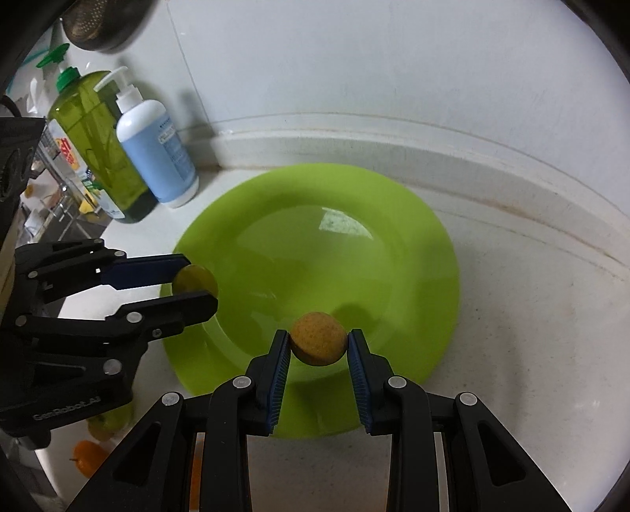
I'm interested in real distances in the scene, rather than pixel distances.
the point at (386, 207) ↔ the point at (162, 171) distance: 22.7 cm
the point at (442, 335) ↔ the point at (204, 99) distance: 32.0 cm
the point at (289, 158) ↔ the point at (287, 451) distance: 26.0 cm
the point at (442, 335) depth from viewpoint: 12.2 cm
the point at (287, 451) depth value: 11.6 cm
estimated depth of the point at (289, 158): 24.0 cm
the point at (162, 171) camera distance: 20.3 cm
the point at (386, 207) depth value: 18.4 cm
